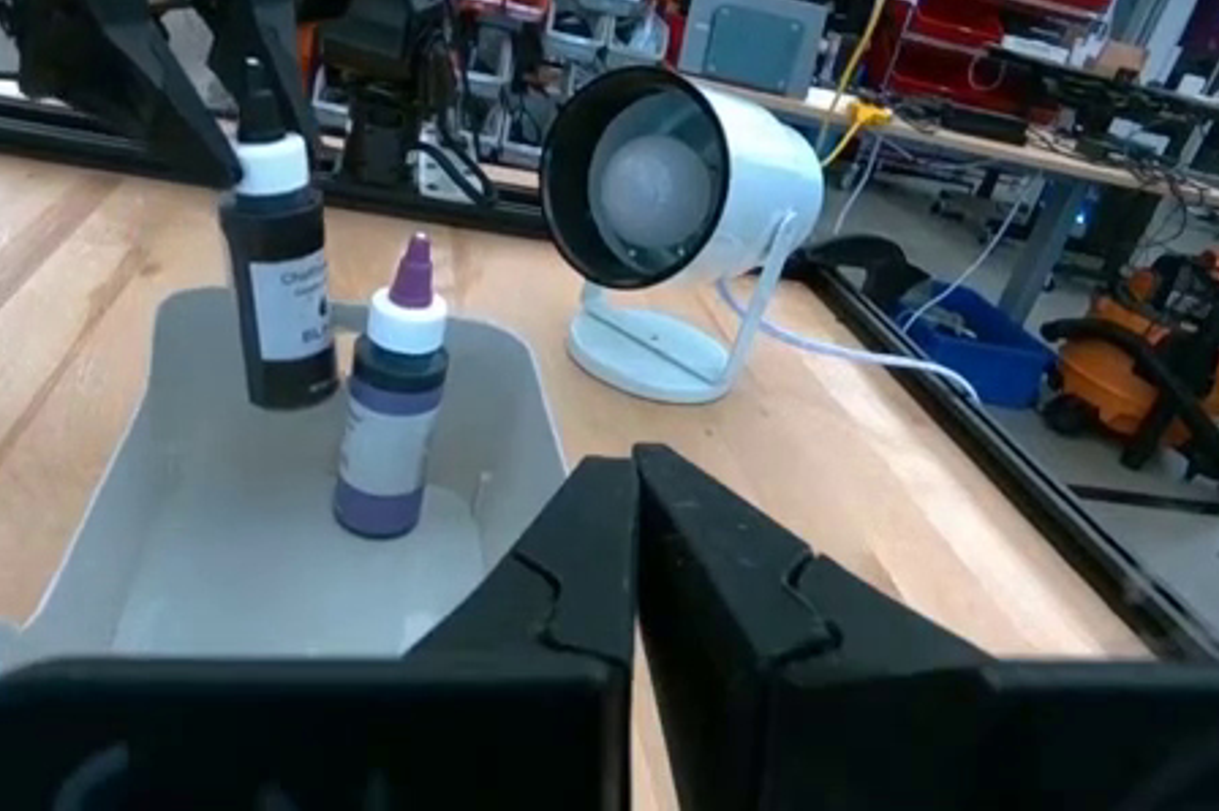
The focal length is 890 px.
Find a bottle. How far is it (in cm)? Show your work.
Position in the image: (398, 349)
Opposite edges: (349, 378), (441, 393)
Apparent span = √((441 − 349)² + (393 − 378)²) = 93 px
Real span ≈ 3.3 cm
Depth = focal length × real span / apparent span = 890 × 3.3 / 93 = 31.6 cm
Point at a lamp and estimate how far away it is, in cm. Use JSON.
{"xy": [684, 189], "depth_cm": 45.1}
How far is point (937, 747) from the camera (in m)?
0.038
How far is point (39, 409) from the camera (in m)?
0.373
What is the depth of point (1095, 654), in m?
0.378
